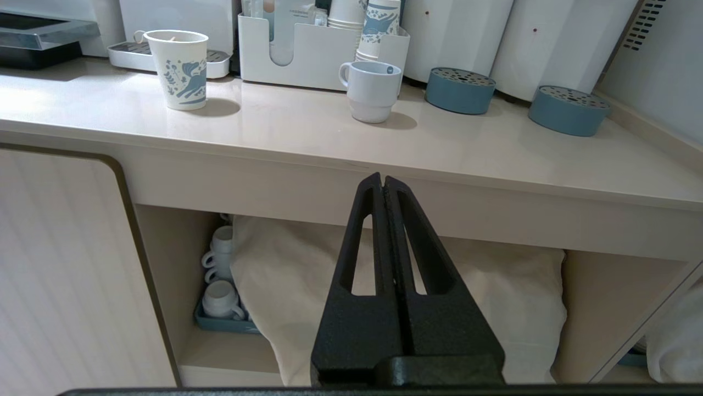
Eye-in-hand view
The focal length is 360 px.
Operator: camera frame is x right, y down, z forward. where is the cup, in metres?
Robot: (0.029, -0.161, 0.491)
